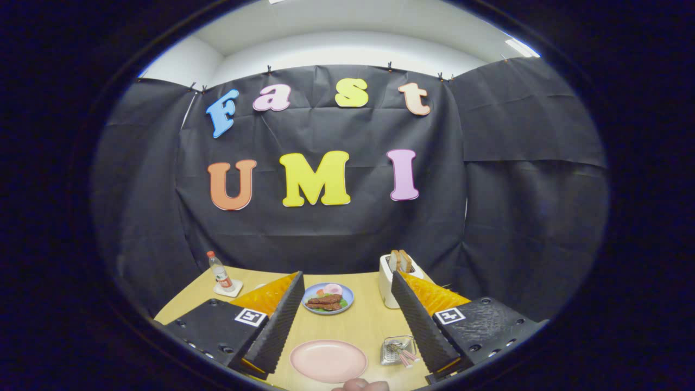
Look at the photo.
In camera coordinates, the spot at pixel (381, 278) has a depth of 58.2 centimetres.
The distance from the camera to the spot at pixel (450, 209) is 89.6 centimetres.
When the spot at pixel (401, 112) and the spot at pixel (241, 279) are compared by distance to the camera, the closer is the spot at pixel (241, 279).
